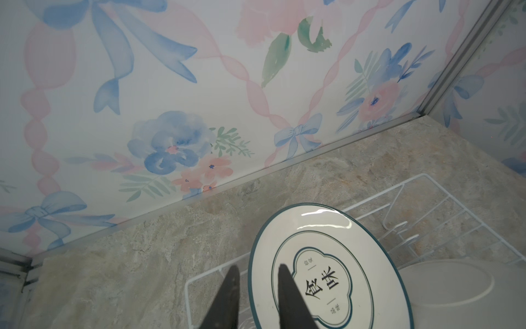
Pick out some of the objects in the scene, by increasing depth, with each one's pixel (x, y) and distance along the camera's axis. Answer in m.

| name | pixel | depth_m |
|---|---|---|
| white plate | [345, 278] | 0.247 |
| white wire dish rack | [416, 219] | 0.405 |

